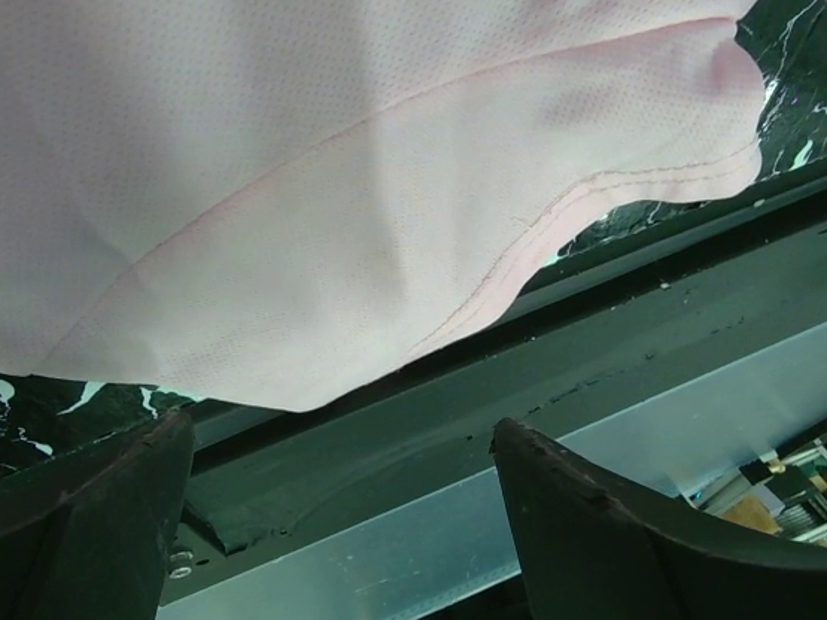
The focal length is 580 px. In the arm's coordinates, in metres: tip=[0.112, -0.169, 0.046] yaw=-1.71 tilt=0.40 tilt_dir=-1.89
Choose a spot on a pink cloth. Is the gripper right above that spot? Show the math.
Pink cloth: at (255, 194)
Spot straight below the gripper: (299, 322)
Offset right in the image ~ -0.007 m
Offset up in the image ~ 0.050 m
Image right, in the arm's axes = (cos(yaw), sin(yaw)) = (cos(-1.71), sin(-1.71)) = (-0.139, -0.990)
Image up, in the arm's axes = (-sin(yaw), cos(yaw)) = (0.990, -0.139)
Move = offset right * image right + offset up * image up = -0.007 * (-0.139, -0.990) + 0.050 * (0.990, -0.139) = (0.050, 0.000) m
Goal = tip + move = (0.112, -0.169) + (0.050, 0.000) = (0.162, -0.169) m
Distance to move = sqrt(0.050**2 + 0.000**2) = 0.050 m
Lined up (within 0.02 m)? 0.050 >= 0.02, so no
